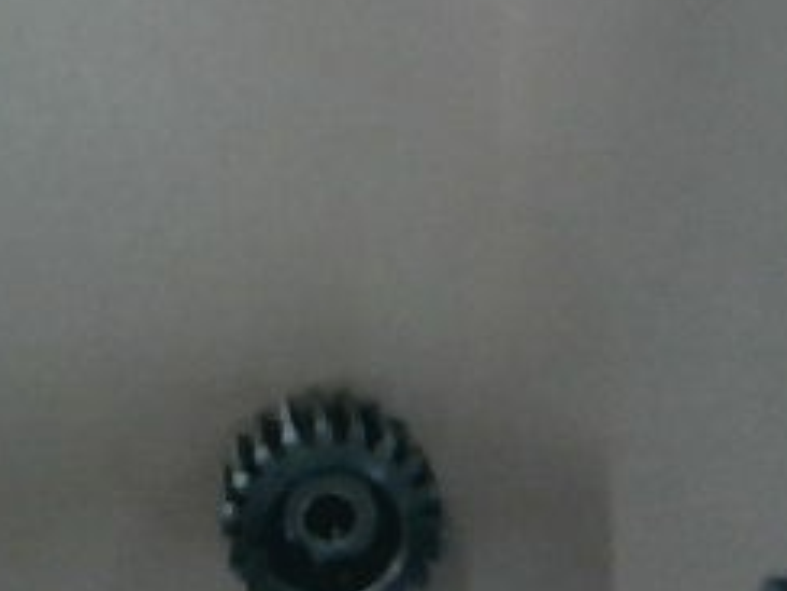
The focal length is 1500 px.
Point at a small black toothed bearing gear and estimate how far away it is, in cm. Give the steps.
Pixel: (333, 511)
Endpoints: (224, 513), (440, 513)
Apparent span = 440 − 224 = 216 px
True span ≈ 2.2 cm
Distance = focal length × true span ÷ apparent span = 1500 × 2.2 ÷ 216 = 15.3 cm
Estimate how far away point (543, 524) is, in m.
0.156
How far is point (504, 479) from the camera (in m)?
0.155
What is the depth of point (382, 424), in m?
0.149
